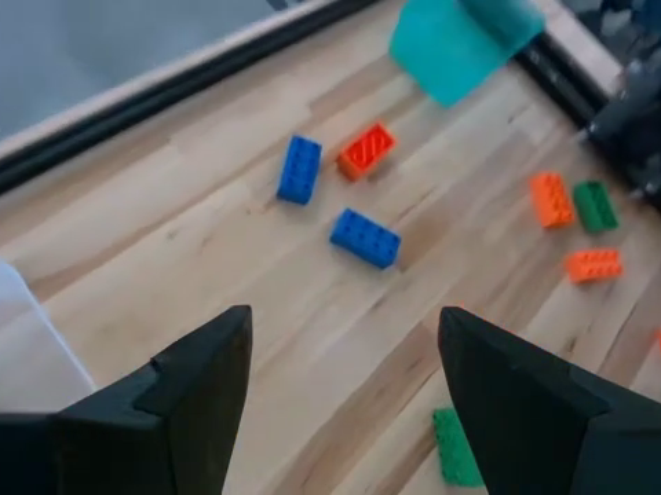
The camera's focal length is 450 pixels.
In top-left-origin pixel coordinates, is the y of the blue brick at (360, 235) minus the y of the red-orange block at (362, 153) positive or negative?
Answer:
positive
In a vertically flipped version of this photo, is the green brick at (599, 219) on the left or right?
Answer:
right
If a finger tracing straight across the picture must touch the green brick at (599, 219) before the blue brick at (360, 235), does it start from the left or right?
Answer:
right
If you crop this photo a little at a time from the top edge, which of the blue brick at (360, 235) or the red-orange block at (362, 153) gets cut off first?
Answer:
the red-orange block
